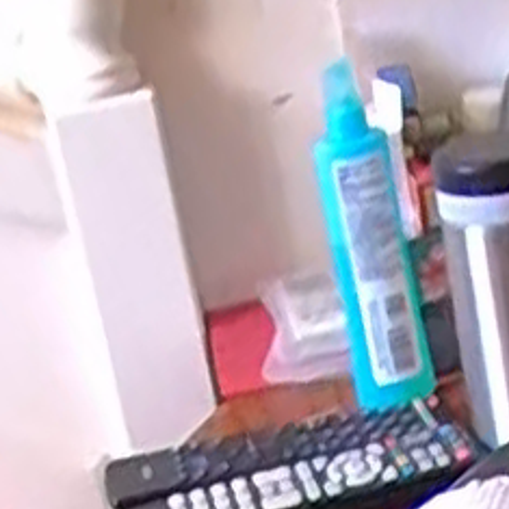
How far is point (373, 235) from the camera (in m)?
0.76
